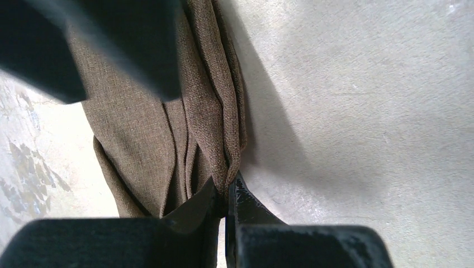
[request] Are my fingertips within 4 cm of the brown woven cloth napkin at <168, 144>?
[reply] No.
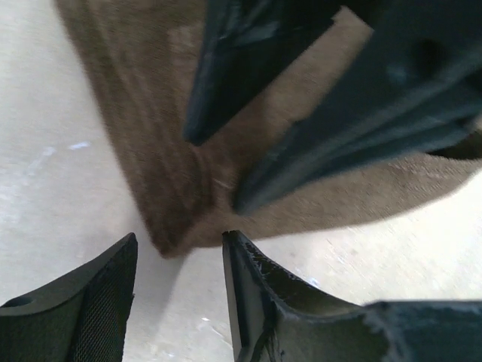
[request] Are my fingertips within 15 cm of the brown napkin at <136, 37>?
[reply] Yes.
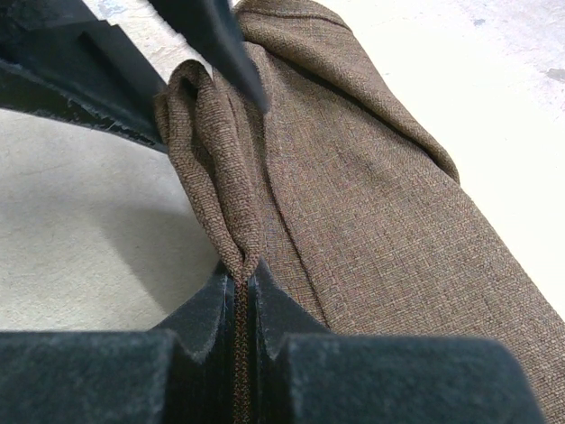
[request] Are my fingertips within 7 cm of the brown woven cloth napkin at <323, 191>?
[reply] Yes.
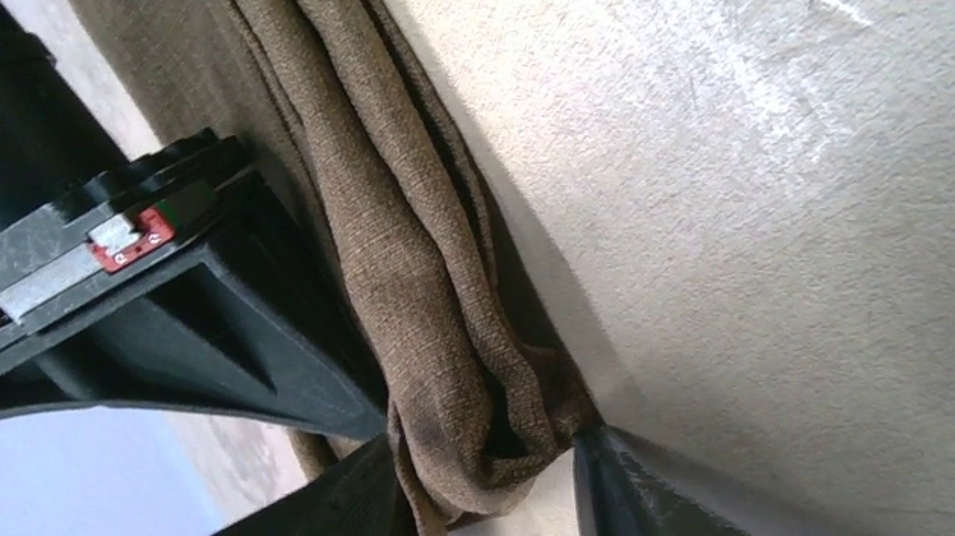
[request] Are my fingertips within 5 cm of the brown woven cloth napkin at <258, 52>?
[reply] No.
